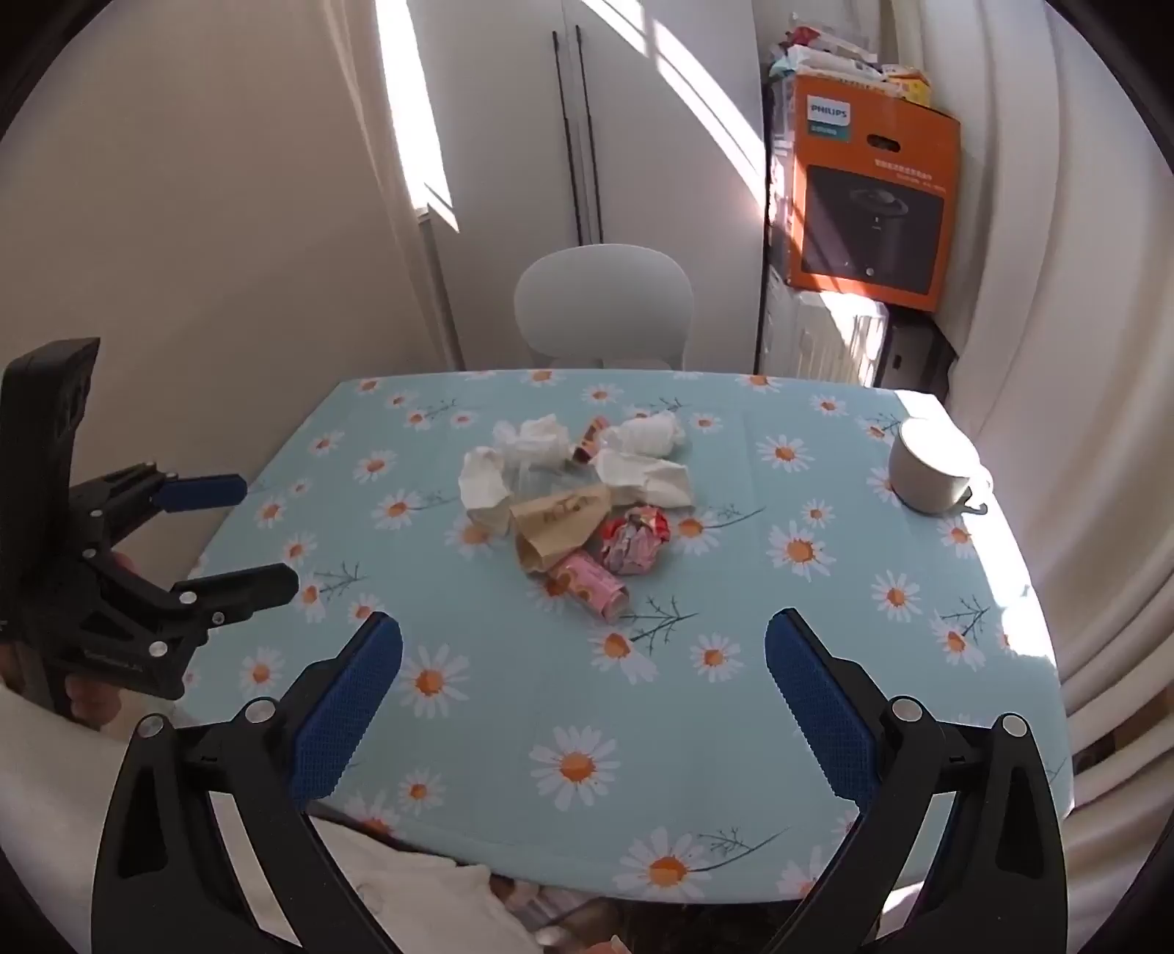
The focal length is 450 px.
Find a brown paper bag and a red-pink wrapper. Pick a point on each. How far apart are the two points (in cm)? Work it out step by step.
Brown paper bag: at (556, 525), depth ≈ 37.3 cm
Red-pink wrapper: at (577, 574), depth ≈ 35.0 cm
Gap across the image ≈ 4.1 cm
Depth gap = 37.3 - 35.0 = 2.3 cm
Total distance = √(gap across the image² + depth gap²) = √(4.1² + 2.3²) = 4.7 cm
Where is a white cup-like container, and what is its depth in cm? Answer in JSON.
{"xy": [935, 465], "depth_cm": 33.1}
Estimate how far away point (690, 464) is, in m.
0.468
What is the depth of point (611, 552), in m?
0.366
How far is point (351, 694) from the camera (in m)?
0.083
